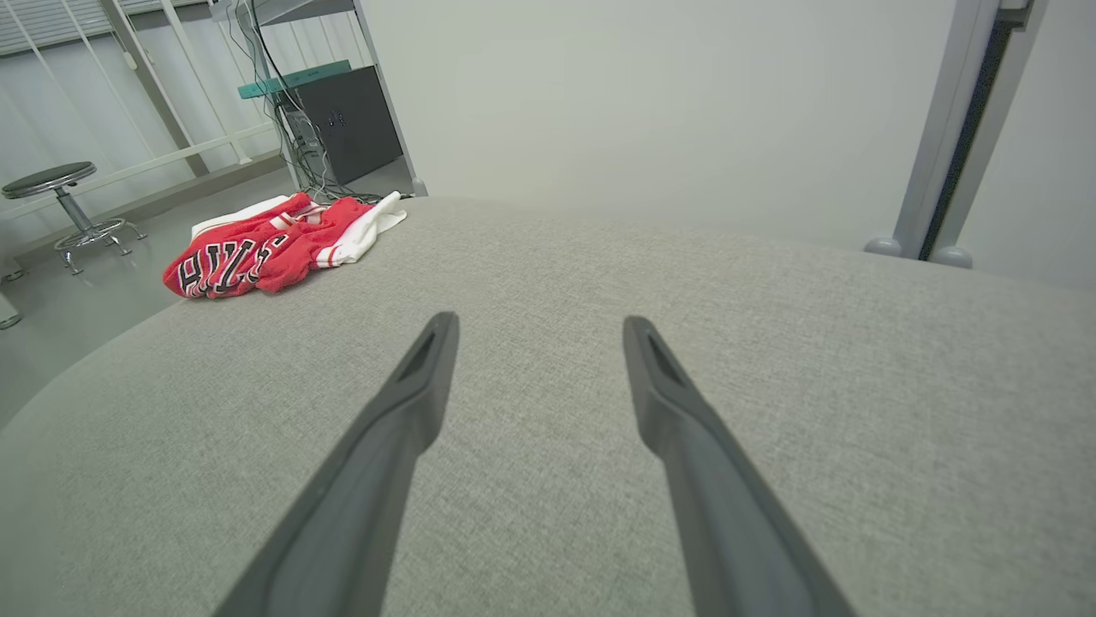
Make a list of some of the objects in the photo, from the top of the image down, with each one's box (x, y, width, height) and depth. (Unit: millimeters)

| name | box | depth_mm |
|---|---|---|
| teal box | [238, 60, 112, 39] | 1669 |
| black computer tower | [293, 66, 109, 119] | 1844 |
| red and white jacket | [163, 192, 243, 106] | 377 |

